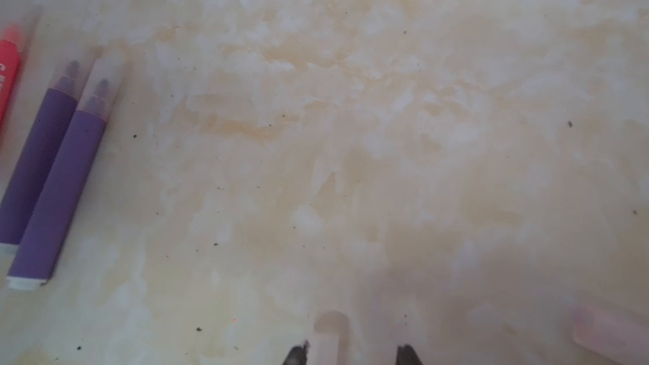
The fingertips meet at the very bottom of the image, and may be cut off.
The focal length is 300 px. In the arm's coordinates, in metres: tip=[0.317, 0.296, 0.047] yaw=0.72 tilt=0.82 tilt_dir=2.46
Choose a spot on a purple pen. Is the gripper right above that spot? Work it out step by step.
Purple pen: at (32, 268)
Going straight down, the gripper lands at: (362, 347)
Error right in the picture ≈ -0.175 m
Error up in the picture ≈ 0.035 m
Picture right, in the arm's axes = (cos(yaw), sin(yaw)) = (cos(0.72), sin(0.72)) = (0.752, 0.659)
Picture up, in the arm's axes = (-sin(yaw), cos(yaw)) = (-0.659, 0.752)
Move = error right * picture right + error up * picture up = -0.175 * (0.752, 0.659) + 0.035 * (-0.659, 0.752) = (-0.155, -0.089) m
New position = tip + move = (0.317, 0.296) + (-0.155, -0.089) = (0.162, 0.207) m
Distance to move = sqrt((-0.155)^2 + (-0.089)^2) = 0.179 m
Lined up (within 0.02 m)? 0.179 >= 0.02, so no
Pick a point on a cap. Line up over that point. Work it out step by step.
Cap: at (109, 66)
Going straight down, the gripper lands at: (362, 347)
Error right in the picture ≈ -0.169 m
Error up in the picture ≈ 0.161 m
Picture right, in the arm's axes = (cos(yaw), sin(yaw)) = (cos(0.72), sin(0.72)) = (0.752, 0.659)
Picture up, in the arm's axes = (-sin(yaw), cos(yaw)) = (-0.659, 0.752)
Move = error right * picture right + error up * picture up = -0.169 * (0.752, 0.659) + 0.161 * (-0.659, 0.752) = (-0.233, 0.010) m
New position = tip + move = (0.317, 0.296) + (-0.233, 0.010) = (0.084, 0.306) m
Distance to move = sqrt((-0.233)^2 + 0.010^2) = 0.233 m
Lined up before the move (within 0.02 m)? 0.233 >= 0.02, so no
